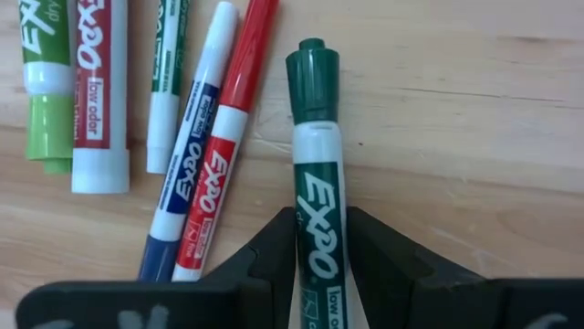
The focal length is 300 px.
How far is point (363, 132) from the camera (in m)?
0.110
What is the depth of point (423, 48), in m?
0.107
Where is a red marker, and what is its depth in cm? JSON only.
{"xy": [235, 100], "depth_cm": 10.5}
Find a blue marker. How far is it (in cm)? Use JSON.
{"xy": [162, 241], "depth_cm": 10.7}
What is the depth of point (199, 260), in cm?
10.7
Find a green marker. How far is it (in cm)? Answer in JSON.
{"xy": [313, 62], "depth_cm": 9.5}
